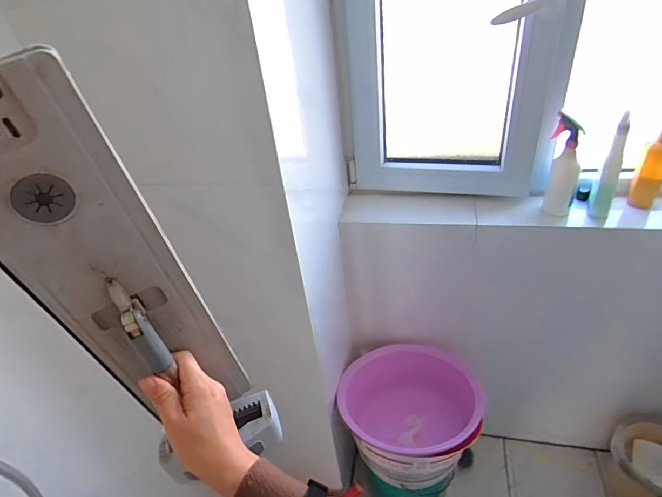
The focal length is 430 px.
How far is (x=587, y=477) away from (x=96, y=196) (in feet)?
5.592

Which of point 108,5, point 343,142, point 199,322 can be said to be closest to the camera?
point 199,322

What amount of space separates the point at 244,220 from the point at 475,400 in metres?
0.840

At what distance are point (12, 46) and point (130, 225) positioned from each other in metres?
0.511

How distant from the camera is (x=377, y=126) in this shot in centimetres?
112.0

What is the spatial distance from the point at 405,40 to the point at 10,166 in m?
1.047

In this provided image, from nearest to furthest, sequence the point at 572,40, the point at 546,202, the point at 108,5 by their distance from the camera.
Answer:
the point at 108,5 → the point at 572,40 → the point at 546,202

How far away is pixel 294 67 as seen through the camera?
1.061 m

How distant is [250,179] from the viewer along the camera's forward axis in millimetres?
740

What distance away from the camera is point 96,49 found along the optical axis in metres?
0.656

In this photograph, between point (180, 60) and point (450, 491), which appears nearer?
point (180, 60)

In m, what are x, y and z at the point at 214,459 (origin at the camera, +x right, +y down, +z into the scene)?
(-0.110, 0.198, 0.405)

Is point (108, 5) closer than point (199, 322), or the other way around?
point (199, 322)

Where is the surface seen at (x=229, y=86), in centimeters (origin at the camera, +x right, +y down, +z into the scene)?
(-15.3, -24.5, 65.4)

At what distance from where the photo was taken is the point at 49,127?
29.9cm

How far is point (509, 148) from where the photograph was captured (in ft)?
3.511

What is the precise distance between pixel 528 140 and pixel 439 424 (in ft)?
2.636

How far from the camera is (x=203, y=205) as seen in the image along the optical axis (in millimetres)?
783

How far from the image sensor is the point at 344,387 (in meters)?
1.248

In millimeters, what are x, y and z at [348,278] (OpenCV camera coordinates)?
(52, 88, 1270)

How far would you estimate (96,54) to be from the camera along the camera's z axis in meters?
0.662

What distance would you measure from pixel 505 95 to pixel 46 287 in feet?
3.258

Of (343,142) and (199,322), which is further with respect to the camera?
(343,142)
